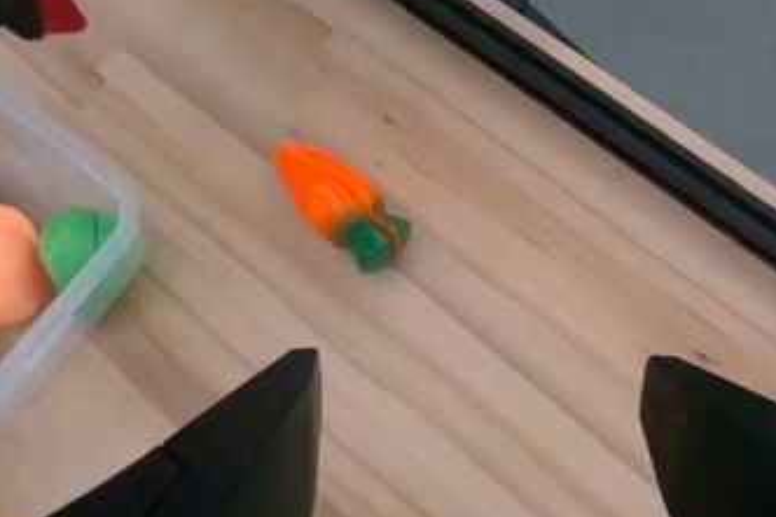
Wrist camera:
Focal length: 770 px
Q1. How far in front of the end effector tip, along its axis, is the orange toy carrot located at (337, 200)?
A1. It's 298 mm.

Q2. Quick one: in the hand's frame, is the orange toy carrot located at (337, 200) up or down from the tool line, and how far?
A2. The gripper's vertical error to the orange toy carrot located at (337, 200), expressed in its own frame, is 59 mm down.

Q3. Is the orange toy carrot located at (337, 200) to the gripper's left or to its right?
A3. For the orange toy carrot located at (337, 200), it's left.

